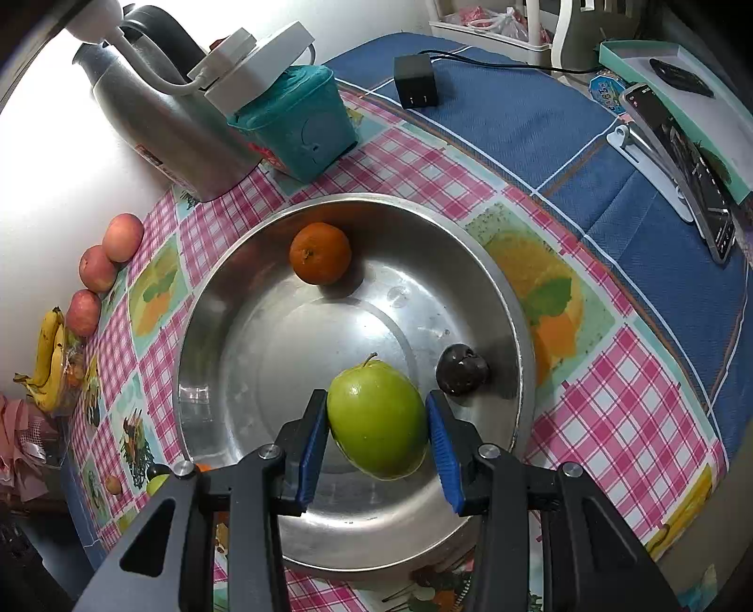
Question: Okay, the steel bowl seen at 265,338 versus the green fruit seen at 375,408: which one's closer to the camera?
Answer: green fruit

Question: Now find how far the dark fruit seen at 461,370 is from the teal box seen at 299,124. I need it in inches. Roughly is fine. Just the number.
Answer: 8

